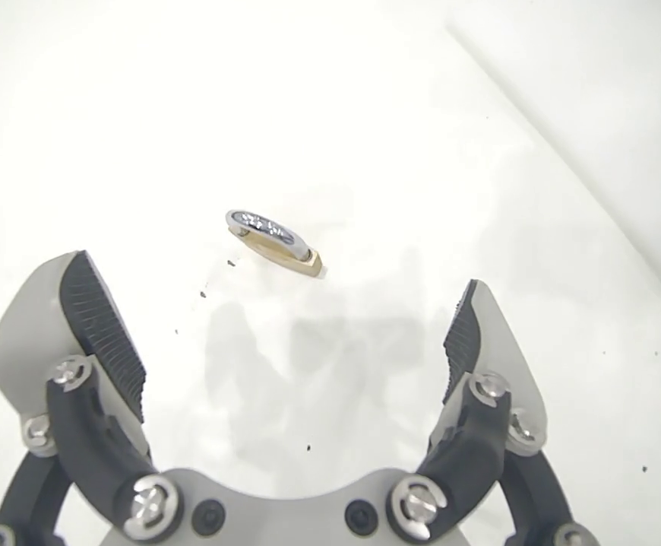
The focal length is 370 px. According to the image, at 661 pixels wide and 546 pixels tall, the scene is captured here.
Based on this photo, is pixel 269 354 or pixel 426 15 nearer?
pixel 269 354

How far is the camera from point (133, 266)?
202 millimetres

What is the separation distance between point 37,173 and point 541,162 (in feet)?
0.991

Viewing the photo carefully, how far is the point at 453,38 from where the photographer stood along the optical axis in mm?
211

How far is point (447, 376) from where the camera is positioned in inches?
7.44

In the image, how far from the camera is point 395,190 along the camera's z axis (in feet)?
0.660

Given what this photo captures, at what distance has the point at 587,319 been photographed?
0.189m

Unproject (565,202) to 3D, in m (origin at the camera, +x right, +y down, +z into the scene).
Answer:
(0.122, -0.036, 0.197)

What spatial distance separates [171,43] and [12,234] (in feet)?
0.527

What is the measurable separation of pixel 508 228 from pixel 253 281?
0.451 ft

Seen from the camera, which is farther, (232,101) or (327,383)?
(232,101)

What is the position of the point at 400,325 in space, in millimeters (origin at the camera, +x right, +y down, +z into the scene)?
(36, 27, 193)

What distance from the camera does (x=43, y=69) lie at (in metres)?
0.222

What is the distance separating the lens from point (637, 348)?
187 mm

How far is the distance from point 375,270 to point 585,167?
0.123 metres

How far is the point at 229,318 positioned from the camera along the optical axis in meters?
0.197

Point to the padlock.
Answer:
(273, 239)
